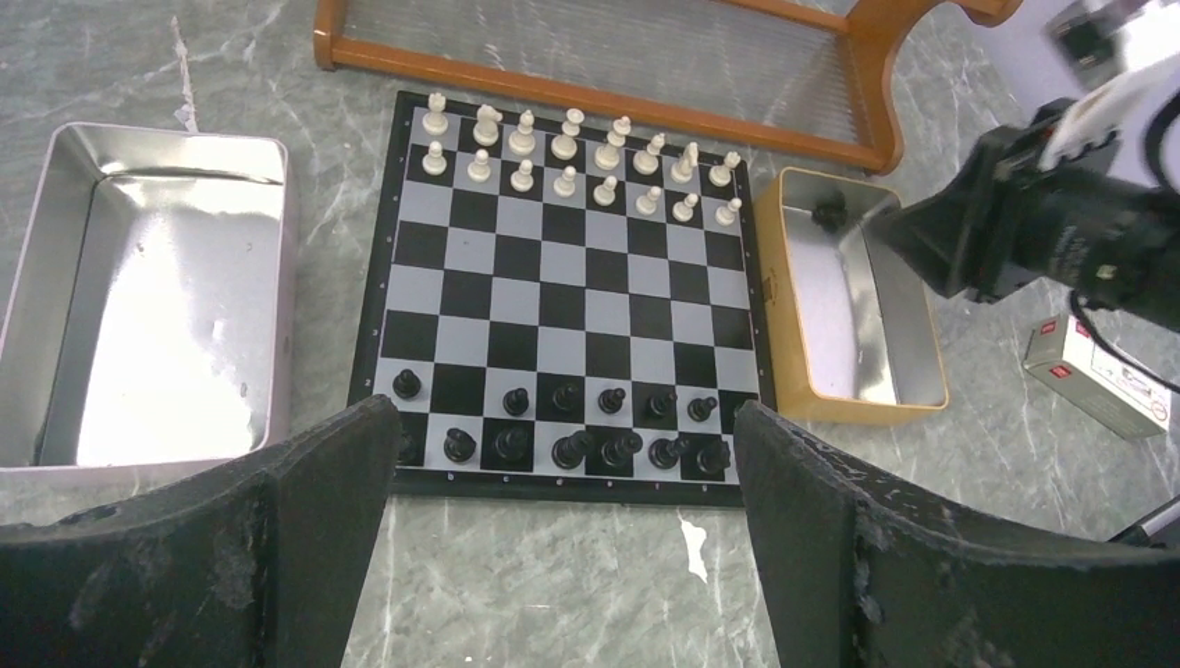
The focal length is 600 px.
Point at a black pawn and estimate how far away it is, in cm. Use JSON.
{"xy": [407, 386], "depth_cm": 34.8}
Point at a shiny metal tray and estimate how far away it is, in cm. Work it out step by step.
Pixel: (145, 337)
Edge pixels: (141, 463), (154, 130)
Size in pixels = sqrt((154 - 141)**2 + (463 - 130)**2) = 333 px
True size ~ 19.0 cm
Distance = focal length * true size / size in pixels = 600 * 19.0 / 333 = 34.2 cm
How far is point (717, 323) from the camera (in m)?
0.43
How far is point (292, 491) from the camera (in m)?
0.10
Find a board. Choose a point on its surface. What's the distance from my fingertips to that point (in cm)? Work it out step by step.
Where the fingertips would meet: at (563, 408), depth ~ 14.9 cm
Board: at (539, 291), depth ~ 40.2 cm
Forward = object depth - fingertip depth = 40.2 - 14.9 = 25.3 cm
Right of the fingertips ~ -2.7 cm
Down from the fingertips ~ -4.8 cm
Distance = sqrt(forward**2 + right**2 + down**2) = sqrt(25.3**2 + (-2.7)**2 + (-4.8)**2) = 25.9 cm
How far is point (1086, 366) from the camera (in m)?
0.50
